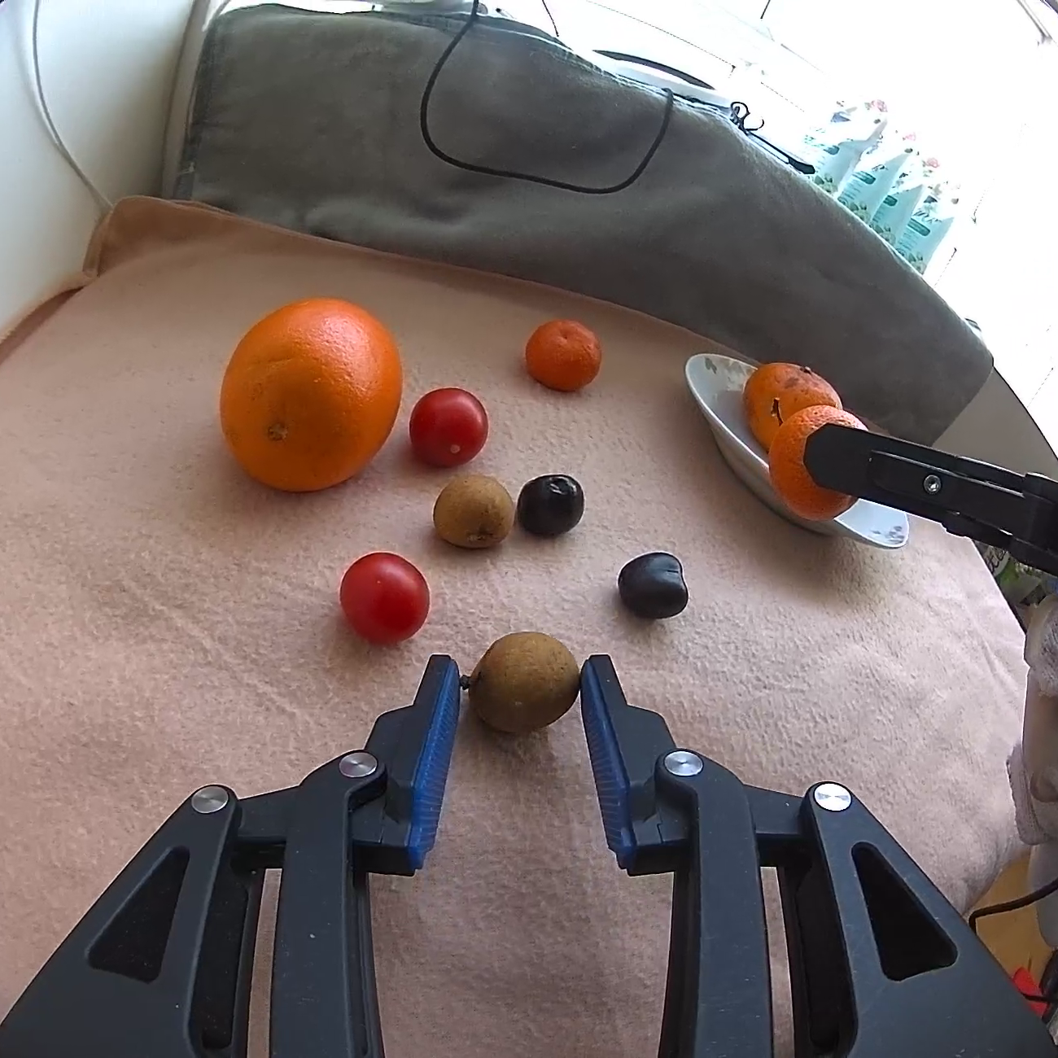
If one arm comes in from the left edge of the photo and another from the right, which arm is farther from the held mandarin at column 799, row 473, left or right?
Left
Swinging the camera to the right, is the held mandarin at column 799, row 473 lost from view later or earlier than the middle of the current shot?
Later
